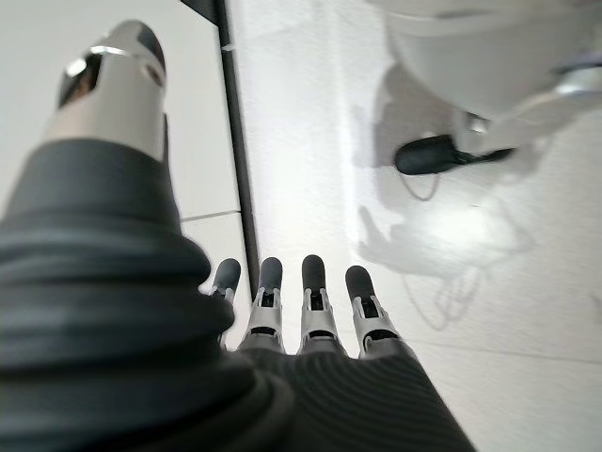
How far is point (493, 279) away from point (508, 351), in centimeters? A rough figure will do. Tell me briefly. A string stretched from point (493, 279) to point (508, 351) would measure 13 cm.
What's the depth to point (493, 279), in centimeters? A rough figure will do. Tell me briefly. The distance from the camera to point (493, 279) is 52 cm.
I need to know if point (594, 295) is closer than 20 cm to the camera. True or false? false
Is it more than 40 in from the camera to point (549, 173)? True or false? false
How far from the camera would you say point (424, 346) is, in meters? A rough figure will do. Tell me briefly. Seen from the camera, point (424, 346) lies at a depth of 0.58 m.
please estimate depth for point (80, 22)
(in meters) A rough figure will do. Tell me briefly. The camera sees point (80, 22) at a depth of 0.37 m.
